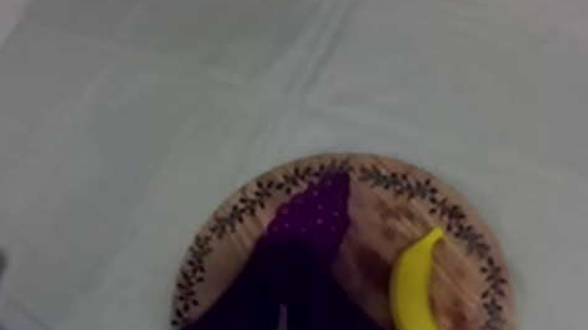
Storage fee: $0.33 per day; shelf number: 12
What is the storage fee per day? $0.33 per day
Checking: how far is the board at pixel (231,228) from my camera right now? Answer in inches. Around 18.2 in
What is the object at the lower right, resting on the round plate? It is a yellow banana, possibly a toy.
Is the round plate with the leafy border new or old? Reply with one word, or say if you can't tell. Unknown
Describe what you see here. A round, wood-coloured plate with a dark leafy border sits on a pale, creased cloth. A yellow banana lies on its right side, and a purple item with light dots is near the middle. A dark shape covers part of the plate at the bottom of the picture.
